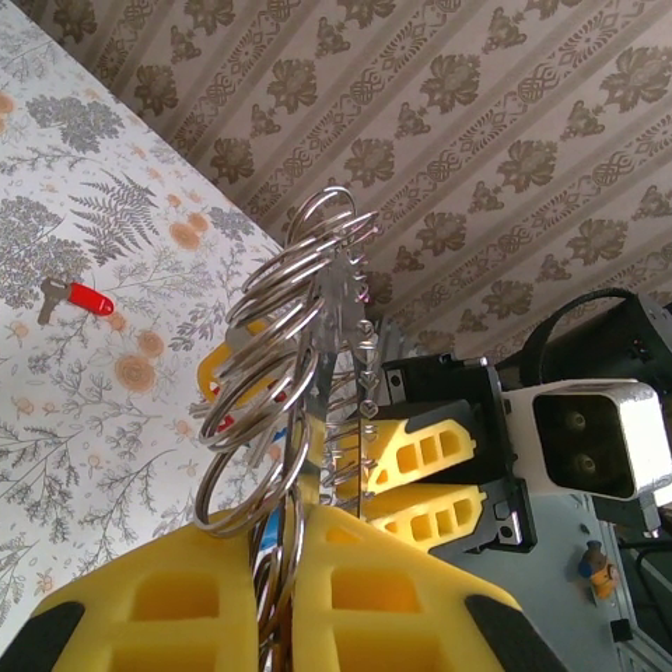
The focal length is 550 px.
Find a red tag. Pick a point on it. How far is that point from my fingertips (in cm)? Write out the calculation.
Where the fingertips would meet: pixel (274, 536), depth ≈ 9.4 cm
Red tag: pixel (86, 297), depth ≈ 50.1 cm
Ahead = object depth − fingertip depth = 50.1 − 9.4 = 40.7 cm
Right of the fingertips ≈ -16.5 cm
Down from the fingertips ≈ -7.1 cm
Straight-line distance = √(ahead² + right² + down²) = √(40.7² + (-16.5)² + (-7.1)²) = 44.5 cm
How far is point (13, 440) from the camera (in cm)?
39.8
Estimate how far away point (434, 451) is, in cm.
23.5
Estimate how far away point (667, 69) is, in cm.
58.5
